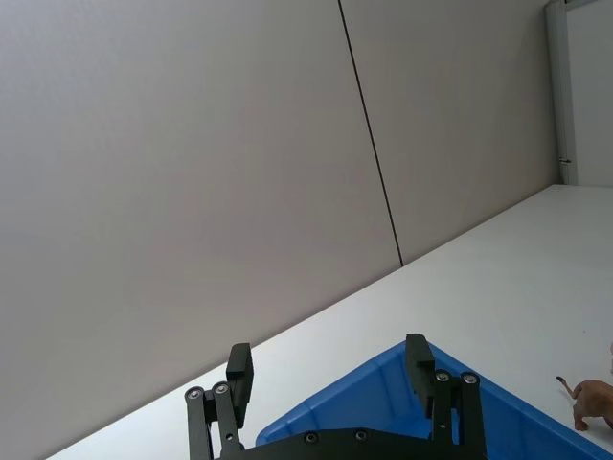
Input: Pixel x=242, y=262 is how far from the camera in cm? Reply in plain English.
Output: The camera sees pixel x=242, y=262 at a depth of 51.5 centimeters.
Input: Pixel x=89, y=402 is how far from the camera in cm? Reply in plain English.
Output: The camera sees pixel x=89, y=402 at a depth of 44.6 centimeters.
Input: Pixel x=440, y=209 is how far from the camera in cm? Reply in plain English.
Output: The camera sees pixel x=440, y=209 at a depth of 66.6 centimeters.
Input: Pixel x=470, y=172 is how far from the camera in cm? Reply in plain English.
Output: The camera sees pixel x=470, y=172 at a depth of 68.1 centimeters.
Input: Pixel x=281, y=93 is how far from the camera in cm? Reply in plain English.
Output: The camera sees pixel x=281, y=93 at a depth of 50.8 centimeters.
Input: Pixel x=465, y=233 is how far from the camera in cm? Reply in plain English.
Output: The camera sees pixel x=465, y=233 at a depth of 69.7 centimeters.
Input: Estimate the distance between the camera and pixel x=252, y=403. Report lengths in cm. Reply in plain English.
Output: In camera coordinates, pixel x=252, y=403 has a depth of 43.1 centimeters.
Input: distance from pixel x=470, y=172 to pixel x=89, y=402 in cm? Reply in plain English.
Output: distance from pixel x=470, y=172 to pixel x=89, y=402 is roughly 67.6 centimeters
